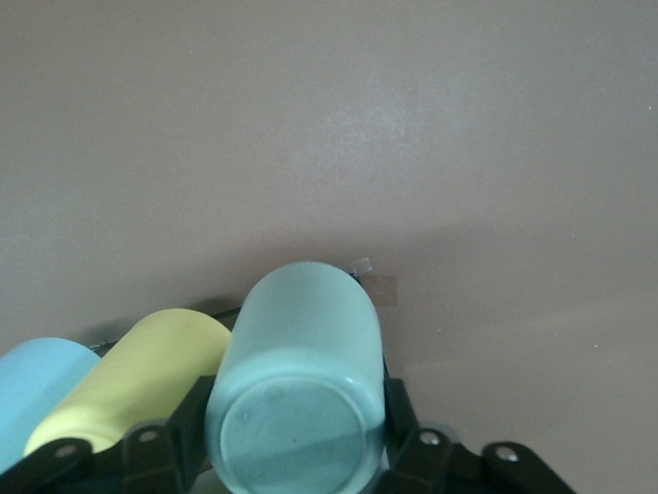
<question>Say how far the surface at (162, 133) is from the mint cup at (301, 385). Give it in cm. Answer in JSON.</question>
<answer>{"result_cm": 23.9}</answer>
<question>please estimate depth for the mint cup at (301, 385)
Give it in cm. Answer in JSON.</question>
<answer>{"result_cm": 11.7}</answer>
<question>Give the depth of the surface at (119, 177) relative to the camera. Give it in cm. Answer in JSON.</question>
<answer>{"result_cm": 29.4}</answer>
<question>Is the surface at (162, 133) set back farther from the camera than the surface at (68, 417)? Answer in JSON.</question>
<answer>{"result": true}</answer>
